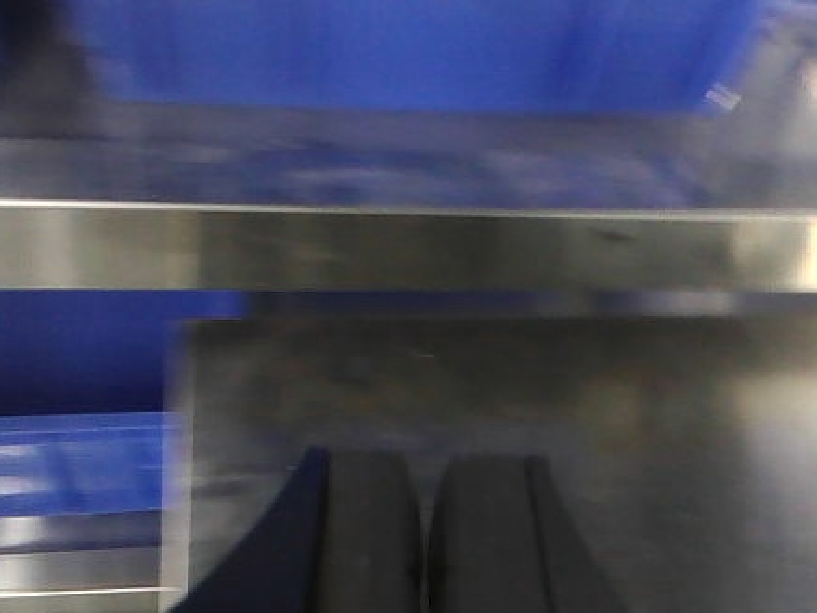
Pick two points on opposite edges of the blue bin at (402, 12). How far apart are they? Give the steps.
Physical size ≈ 31.3 cm
Edge pixels: (69, 12), (758, 12)
Size in pixels = 758 - 69 = 689 px
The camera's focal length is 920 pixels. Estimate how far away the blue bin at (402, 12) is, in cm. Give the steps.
Distance = focal length * physical size / size in pixels = 920 * 31.3 / 689 = 41.8 cm
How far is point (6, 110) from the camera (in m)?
0.40
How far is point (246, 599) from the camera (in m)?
0.09
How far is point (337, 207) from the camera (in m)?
0.40
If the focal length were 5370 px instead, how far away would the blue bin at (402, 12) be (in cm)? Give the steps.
Distance = focal length * physical size / size in pixels = 5370 * 31.3 / 689 = 243.9 cm
